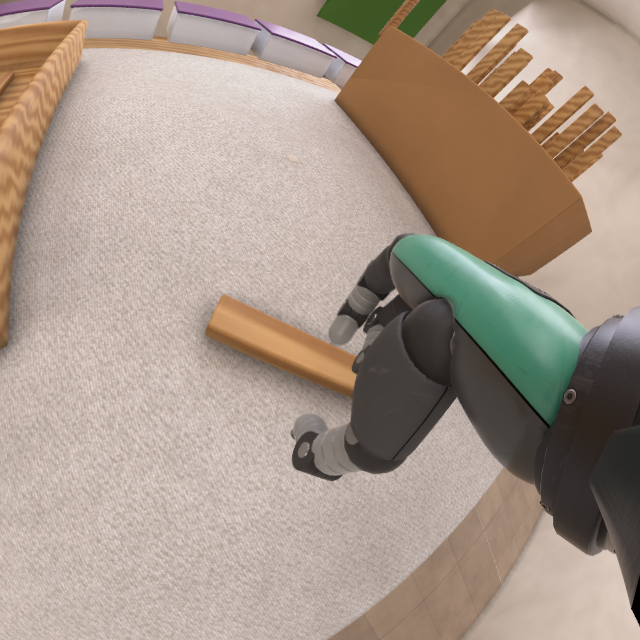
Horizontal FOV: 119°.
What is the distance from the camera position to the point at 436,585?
103.4cm

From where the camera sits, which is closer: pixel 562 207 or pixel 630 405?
pixel 630 405

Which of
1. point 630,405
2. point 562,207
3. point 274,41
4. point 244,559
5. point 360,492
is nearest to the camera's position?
point 630,405

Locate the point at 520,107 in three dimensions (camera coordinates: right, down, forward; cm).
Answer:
(62.7, -66.4, 65.9)

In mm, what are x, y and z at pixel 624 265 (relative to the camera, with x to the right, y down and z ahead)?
(2133, -382, 1387)

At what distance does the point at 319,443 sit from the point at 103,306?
0.29 metres

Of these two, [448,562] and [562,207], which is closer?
[562,207]

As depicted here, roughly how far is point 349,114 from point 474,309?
3.682 feet

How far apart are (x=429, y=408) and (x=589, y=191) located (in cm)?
255.2

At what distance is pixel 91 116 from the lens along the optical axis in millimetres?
385

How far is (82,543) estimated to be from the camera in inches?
6.70

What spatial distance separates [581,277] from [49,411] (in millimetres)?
2664

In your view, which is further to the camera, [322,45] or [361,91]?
[322,45]

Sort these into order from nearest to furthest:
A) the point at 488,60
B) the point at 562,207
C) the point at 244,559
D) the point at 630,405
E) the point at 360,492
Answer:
the point at 630,405 → the point at 244,559 → the point at 360,492 → the point at 562,207 → the point at 488,60

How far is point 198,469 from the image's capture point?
0.27 meters

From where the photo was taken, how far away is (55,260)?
0.892 ft

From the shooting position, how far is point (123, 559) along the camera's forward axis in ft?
0.60

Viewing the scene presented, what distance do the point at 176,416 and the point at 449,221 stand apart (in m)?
0.76

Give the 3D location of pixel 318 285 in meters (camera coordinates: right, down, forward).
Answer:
(-0.002, -0.052, 0.467)

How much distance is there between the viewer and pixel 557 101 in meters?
1.45

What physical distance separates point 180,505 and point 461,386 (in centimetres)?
28.7

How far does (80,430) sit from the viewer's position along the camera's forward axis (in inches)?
8.74

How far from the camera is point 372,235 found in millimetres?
611
